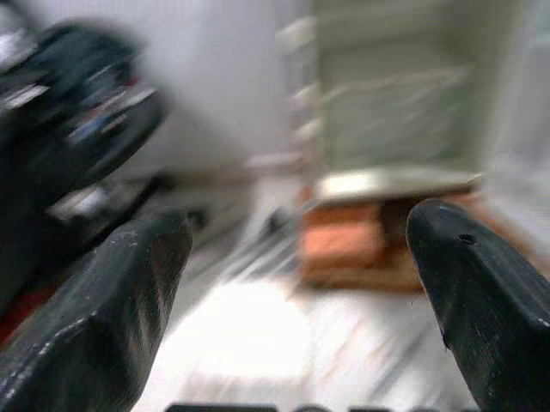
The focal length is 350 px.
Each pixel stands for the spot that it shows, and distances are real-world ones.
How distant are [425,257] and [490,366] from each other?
2.7 centimetres

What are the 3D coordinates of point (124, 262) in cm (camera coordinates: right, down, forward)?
(-2.9, 1.1, 6.6)

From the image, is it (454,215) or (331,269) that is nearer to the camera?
(454,215)

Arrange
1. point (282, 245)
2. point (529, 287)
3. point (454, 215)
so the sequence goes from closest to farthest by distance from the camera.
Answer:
point (529, 287), point (454, 215), point (282, 245)

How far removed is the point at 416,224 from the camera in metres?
0.095

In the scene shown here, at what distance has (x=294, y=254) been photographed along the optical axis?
108.0 centimetres

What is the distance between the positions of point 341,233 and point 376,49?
0.498 metres

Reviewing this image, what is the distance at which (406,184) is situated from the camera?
884 mm

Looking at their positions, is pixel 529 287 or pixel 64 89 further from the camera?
pixel 64 89

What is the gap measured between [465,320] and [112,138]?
0.945 m

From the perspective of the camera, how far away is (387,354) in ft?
2.666

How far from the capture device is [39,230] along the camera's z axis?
83.8cm

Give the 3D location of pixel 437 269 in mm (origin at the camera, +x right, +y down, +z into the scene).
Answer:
(37, 15, 81)

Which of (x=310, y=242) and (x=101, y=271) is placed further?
(x=310, y=242)

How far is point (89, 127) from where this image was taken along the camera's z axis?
0.848m

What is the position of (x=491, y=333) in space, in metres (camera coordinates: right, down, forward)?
(0.039, 0.023, 0.064)

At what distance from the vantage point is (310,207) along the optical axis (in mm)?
933

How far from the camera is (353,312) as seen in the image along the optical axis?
0.900 metres

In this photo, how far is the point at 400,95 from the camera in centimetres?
82.5

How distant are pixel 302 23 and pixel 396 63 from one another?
32.7cm

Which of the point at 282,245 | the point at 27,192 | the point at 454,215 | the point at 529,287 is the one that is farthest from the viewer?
the point at 282,245

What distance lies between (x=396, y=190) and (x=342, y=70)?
1.084 ft

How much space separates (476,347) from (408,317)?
2.905ft
